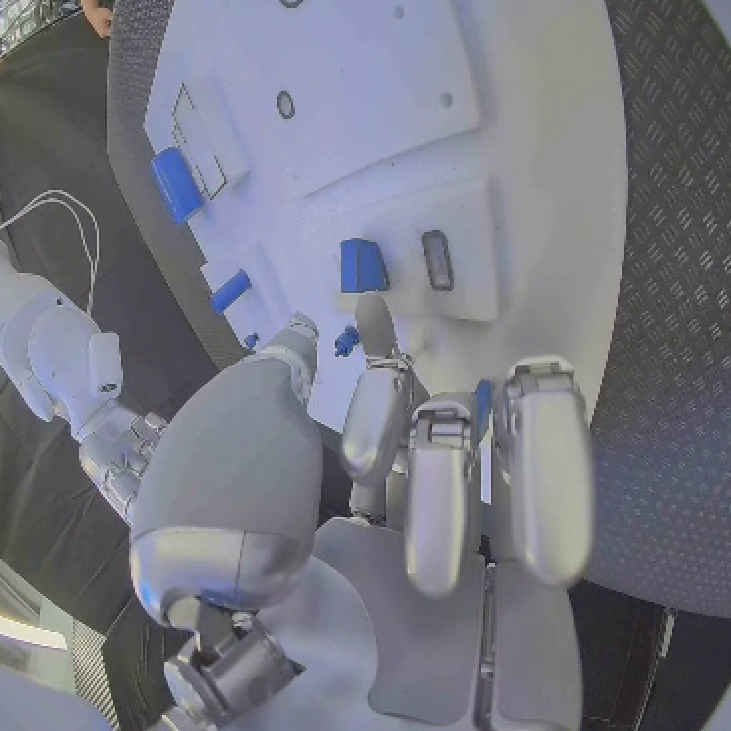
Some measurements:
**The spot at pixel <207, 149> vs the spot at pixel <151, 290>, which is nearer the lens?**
The spot at pixel <207, 149>.

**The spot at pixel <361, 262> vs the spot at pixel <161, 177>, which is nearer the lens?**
The spot at pixel <361, 262>.

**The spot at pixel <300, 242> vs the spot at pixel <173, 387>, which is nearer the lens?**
The spot at pixel <300, 242>.

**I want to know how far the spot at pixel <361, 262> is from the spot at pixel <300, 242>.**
70mm.

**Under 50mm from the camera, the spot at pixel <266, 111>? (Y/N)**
N.

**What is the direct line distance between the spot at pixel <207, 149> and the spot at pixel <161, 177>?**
91mm.

